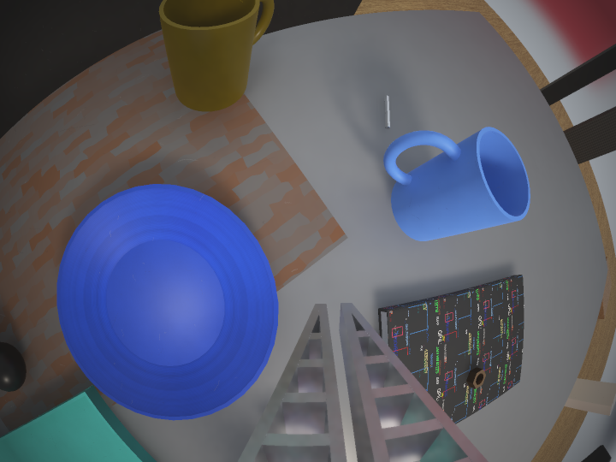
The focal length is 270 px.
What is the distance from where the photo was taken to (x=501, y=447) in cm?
23.8

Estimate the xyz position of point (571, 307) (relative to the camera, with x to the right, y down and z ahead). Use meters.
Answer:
(0.510, 0.149, 0.328)

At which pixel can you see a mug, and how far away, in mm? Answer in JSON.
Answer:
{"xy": [458, 185], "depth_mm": 156}

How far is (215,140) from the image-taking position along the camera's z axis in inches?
7.87

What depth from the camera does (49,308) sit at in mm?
140

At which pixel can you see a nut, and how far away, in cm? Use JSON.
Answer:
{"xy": [473, 376], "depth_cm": 20.9}

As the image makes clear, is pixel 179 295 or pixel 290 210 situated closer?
pixel 179 295

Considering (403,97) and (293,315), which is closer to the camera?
(293,315)

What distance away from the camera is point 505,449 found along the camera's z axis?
0.787ft

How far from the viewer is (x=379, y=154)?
0.24 metres

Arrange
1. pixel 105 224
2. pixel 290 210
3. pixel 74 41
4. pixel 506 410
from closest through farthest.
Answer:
pixel 105 224, pixel 290 210, pixel 506 410, pixel 74 41

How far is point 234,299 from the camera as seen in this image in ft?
0.58

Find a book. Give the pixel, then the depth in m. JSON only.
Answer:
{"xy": [460, 342], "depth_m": 0.218}

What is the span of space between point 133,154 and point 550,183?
2.023 ft

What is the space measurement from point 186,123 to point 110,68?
0.12m

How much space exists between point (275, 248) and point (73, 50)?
21.69 inches

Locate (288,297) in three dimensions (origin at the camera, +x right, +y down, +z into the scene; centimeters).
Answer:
(-1.4, 5.0, 19.8)

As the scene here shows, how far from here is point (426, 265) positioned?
236 millimetres

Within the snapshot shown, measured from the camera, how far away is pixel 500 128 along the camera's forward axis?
32.0cm

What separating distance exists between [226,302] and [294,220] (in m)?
0.08

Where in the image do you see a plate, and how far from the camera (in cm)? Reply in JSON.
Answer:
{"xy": [167, 302], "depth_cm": 16.8}
